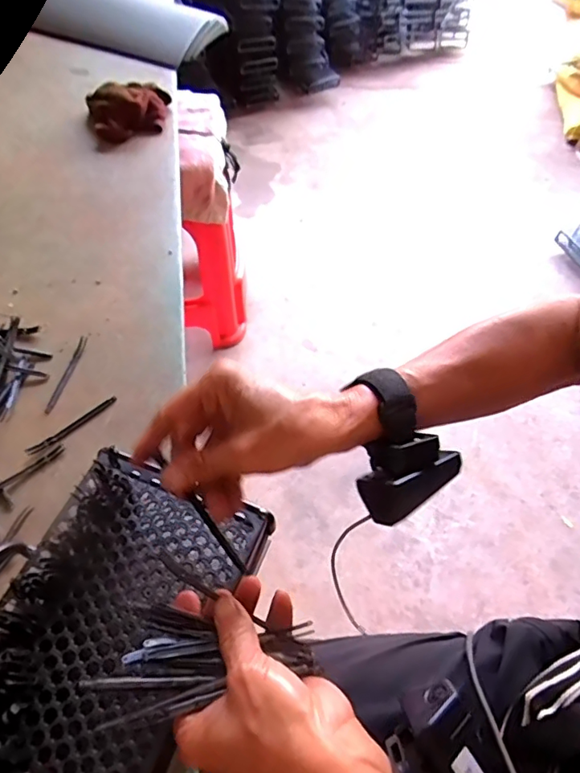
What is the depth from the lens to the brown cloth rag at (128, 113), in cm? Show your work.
Edges: (85, 101), (171, 101)
Physical size across the line of sight ≈ 13.2 cm
Size in the image = 171 − 85 = 86 px
Focal length ≈ 510 px
Distance from the camera = focal length × physical size ÷ size in the image = 510 × 13.2 ÷ 86 = 78.3 cm
